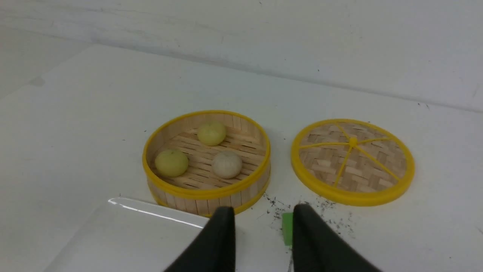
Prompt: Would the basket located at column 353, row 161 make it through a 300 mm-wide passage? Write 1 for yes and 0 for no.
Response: 1

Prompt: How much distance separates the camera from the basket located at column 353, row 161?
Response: About 0.606 m from the camera.

